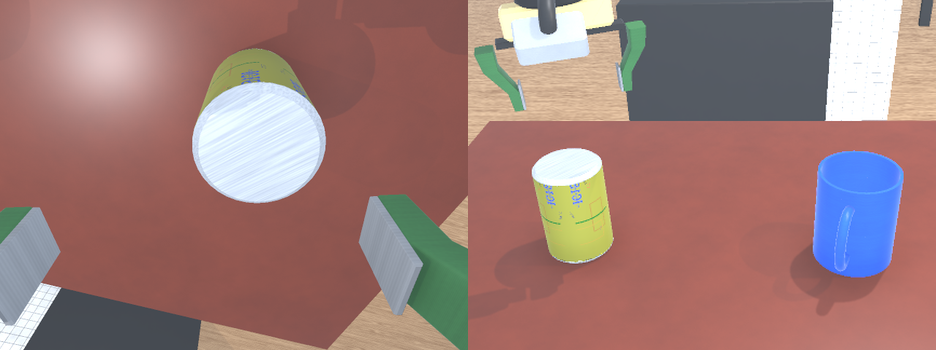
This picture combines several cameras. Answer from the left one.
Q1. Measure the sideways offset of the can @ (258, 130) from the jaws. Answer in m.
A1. right by 0.02

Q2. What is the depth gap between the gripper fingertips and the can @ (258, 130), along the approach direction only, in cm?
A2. 8

